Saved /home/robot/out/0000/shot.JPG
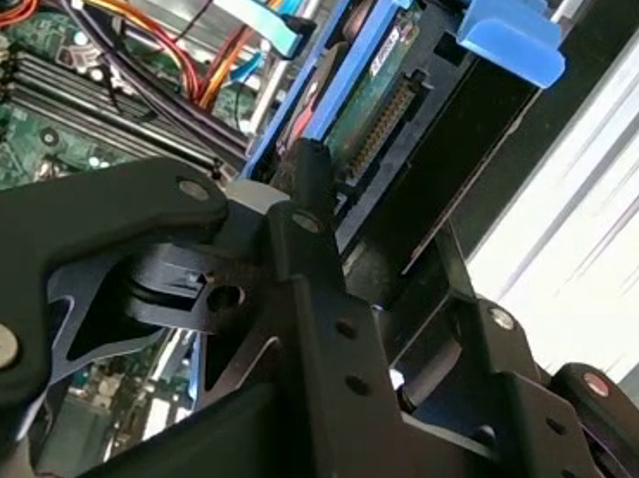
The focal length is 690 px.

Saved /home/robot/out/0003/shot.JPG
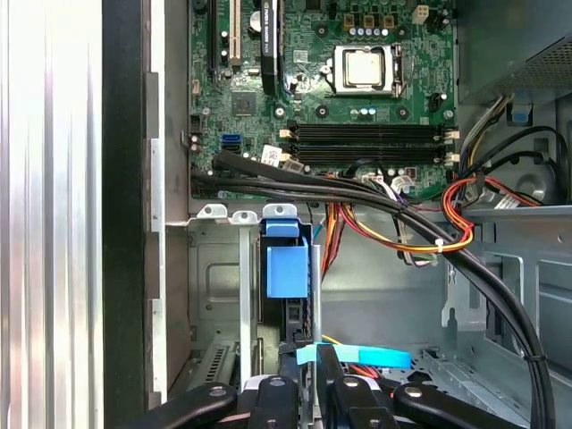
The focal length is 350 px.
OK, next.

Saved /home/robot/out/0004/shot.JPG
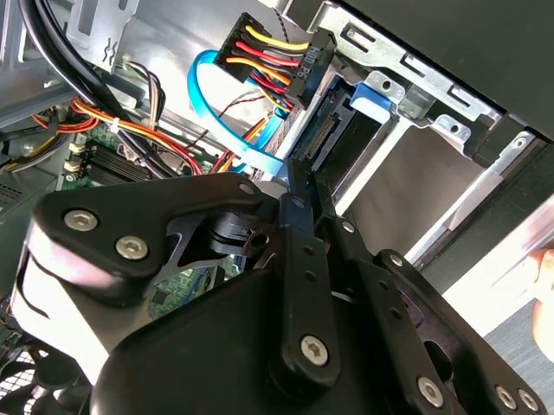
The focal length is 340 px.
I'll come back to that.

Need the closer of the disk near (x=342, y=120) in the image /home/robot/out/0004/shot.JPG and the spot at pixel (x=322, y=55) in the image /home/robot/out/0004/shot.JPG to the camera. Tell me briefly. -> the spot at pixel (x=322, y=55) in the image /home/robot/out/0004/shot.JPG
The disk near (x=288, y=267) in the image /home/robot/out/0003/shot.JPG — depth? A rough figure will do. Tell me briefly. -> I'd estimate 7 in.
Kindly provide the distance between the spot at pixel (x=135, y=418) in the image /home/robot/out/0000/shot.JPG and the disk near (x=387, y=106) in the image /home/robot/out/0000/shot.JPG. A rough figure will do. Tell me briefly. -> They're about 16 in apart.
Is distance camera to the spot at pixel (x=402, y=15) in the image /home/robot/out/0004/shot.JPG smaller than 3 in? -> No.
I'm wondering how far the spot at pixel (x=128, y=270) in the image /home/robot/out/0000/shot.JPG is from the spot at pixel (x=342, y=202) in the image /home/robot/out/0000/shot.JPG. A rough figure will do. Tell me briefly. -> Roughly 2 in.
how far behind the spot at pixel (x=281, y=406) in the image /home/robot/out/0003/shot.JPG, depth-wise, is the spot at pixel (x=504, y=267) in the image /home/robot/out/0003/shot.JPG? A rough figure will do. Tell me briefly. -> It's 9 in deeper.
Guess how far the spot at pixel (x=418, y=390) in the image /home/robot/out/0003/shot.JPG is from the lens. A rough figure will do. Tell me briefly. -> It's 4 in away.
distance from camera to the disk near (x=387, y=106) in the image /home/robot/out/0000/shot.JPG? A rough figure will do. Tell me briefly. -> I'd say 5 in.
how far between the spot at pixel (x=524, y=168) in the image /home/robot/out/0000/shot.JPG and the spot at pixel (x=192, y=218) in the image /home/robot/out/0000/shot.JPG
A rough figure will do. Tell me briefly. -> Looks like 8 in.
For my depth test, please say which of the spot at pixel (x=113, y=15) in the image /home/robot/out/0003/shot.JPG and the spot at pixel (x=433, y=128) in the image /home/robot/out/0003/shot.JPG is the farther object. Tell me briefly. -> I'd go with the spot at pixel (x=433, y=128) in the image /home/robot/out/0003/shot.JPG.
